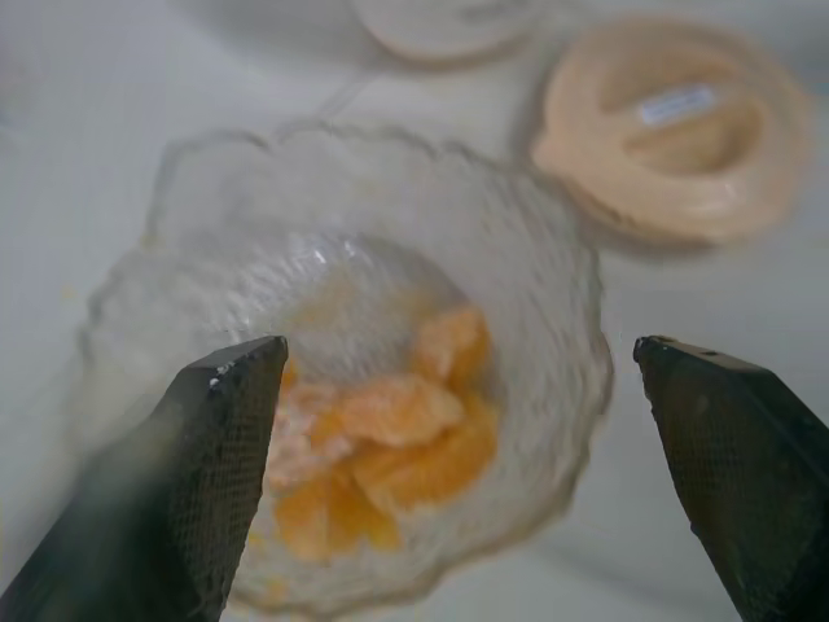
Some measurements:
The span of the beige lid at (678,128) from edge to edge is 13.4 cm.
